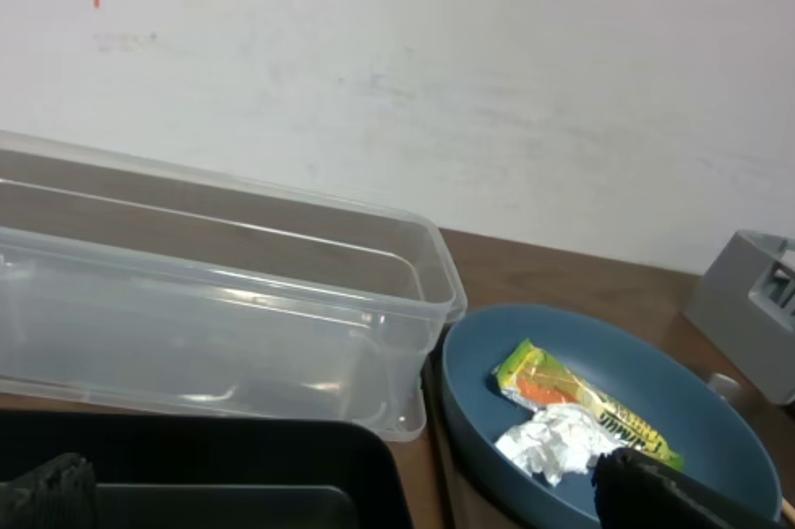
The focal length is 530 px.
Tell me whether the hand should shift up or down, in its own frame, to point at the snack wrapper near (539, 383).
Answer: Down
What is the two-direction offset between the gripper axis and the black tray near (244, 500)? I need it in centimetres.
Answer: Left 5.0 centimetres and down 14.0 centimetres
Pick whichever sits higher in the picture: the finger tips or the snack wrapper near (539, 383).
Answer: The snack wrapper near (539, 383)
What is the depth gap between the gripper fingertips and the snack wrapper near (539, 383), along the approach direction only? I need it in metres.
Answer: 0.232 metres
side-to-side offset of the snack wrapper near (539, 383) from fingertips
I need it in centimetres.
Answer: Right 13.7 centimetres
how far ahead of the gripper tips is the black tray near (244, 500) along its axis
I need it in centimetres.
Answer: 12.3 centimetres
